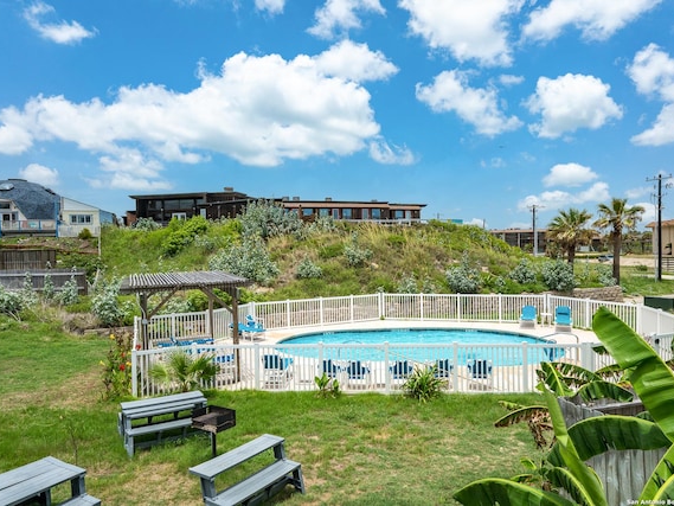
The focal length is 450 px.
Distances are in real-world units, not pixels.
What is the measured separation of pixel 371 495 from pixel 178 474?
8.93 feet

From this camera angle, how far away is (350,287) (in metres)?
24.5

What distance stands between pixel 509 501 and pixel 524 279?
24.3 metres

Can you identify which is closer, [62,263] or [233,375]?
[233,375]

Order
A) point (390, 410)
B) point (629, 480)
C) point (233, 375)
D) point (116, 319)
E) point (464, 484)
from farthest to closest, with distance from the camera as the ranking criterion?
point (116, 319), point (233, 375), point (390, 410), point (464, 484), point (629, 480)

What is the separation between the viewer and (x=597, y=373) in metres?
5.64

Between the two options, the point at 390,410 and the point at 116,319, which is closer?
the point at 390,410

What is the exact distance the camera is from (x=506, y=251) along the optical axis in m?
33.2

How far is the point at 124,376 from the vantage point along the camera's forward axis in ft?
32.2

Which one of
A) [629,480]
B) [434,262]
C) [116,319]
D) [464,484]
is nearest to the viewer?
[629,480]

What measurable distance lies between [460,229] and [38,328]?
92.8ft

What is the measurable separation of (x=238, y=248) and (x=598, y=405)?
23.8 meters

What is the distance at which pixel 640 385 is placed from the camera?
2887 mm

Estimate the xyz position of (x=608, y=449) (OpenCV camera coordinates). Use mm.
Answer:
(1953, 1416, 3202)

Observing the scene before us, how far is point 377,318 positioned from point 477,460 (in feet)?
48.4

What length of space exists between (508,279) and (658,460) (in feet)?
76.1

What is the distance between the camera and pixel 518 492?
2.71 metres

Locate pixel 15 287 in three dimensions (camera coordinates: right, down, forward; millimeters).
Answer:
(-15305, 1643, 22012)

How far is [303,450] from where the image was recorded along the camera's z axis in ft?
22.2

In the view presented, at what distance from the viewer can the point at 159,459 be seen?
22.0ft

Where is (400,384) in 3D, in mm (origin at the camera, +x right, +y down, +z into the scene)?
(1387, 2848, 9754)

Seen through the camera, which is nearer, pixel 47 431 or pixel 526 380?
pixel 47 431

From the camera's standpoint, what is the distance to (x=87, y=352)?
14.0 meters
